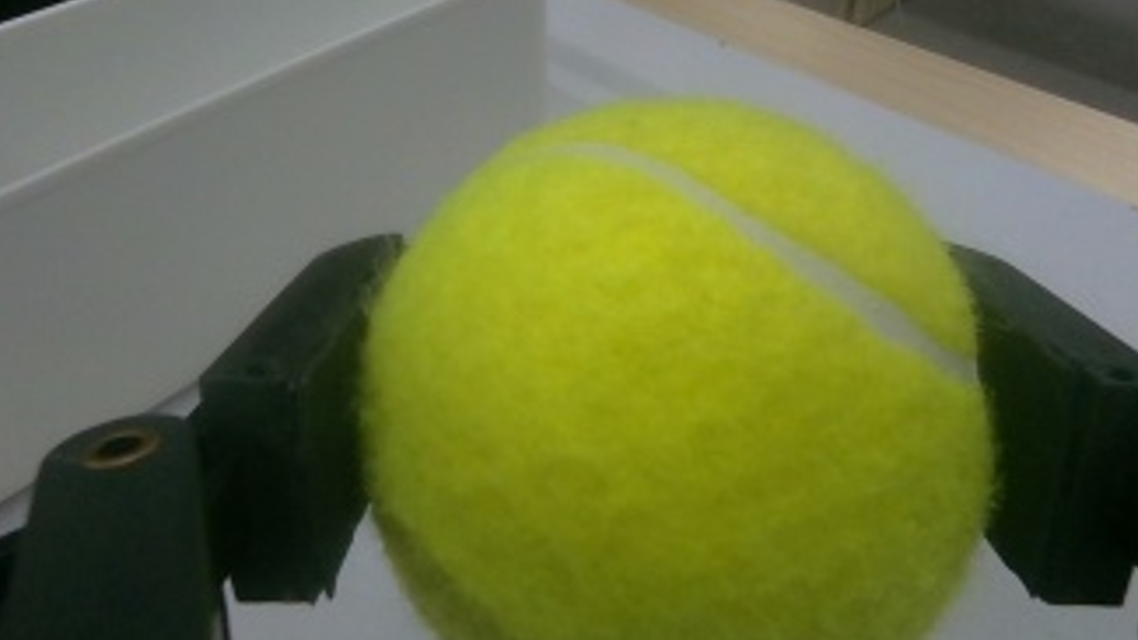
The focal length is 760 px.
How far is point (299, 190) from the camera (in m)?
0.240
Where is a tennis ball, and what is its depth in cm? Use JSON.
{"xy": [681, 445], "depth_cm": 6.1}
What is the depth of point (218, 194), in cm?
22.0
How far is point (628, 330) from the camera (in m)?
0.062
